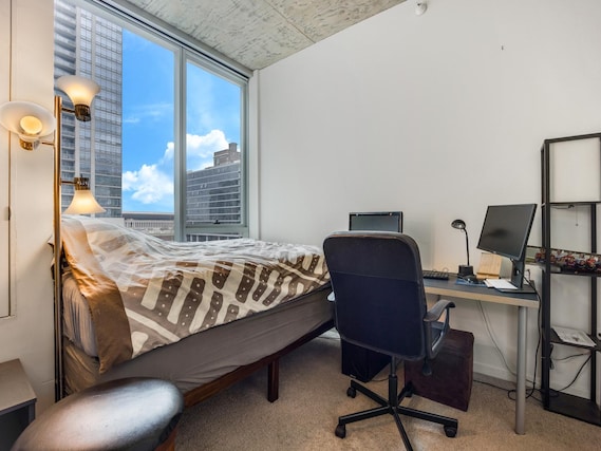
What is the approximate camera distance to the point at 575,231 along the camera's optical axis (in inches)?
74.9

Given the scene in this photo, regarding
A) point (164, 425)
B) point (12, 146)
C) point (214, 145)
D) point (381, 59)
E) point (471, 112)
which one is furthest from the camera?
point (214, 145)

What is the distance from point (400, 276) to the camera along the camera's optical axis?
4.25ft

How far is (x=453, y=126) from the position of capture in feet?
7.70

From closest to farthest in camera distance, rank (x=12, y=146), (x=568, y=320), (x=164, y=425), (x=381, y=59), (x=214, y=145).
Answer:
(x=164, y=425) < (x=12, y=146) < (x=568, y=320) < (x=381, y=59) < (x=214, y=145)

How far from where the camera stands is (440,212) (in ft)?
7.89

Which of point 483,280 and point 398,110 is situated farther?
point 398,110

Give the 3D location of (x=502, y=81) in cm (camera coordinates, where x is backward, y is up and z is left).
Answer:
(-214, 107, -150)

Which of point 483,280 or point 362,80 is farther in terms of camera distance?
point 362,80

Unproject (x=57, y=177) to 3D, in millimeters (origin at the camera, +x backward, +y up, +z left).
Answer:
(-1523, 245, 1252)

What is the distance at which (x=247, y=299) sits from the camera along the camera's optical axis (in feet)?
5.23

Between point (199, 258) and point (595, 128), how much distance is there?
2.64 m

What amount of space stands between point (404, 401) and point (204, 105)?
11.9 ft

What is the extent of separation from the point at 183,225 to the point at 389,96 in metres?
2.50

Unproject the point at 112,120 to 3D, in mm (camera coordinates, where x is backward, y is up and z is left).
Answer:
(-2782, 988, 1773)

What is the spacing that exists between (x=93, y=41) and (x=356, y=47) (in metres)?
2.46

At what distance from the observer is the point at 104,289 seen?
3.91 ft

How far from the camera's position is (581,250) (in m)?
1.88

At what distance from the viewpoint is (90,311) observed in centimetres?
113

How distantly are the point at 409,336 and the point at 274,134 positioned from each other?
9.65ft

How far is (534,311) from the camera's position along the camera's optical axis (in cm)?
204

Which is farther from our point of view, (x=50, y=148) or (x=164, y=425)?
(x=50, y=148)

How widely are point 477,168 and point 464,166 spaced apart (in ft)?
0.32
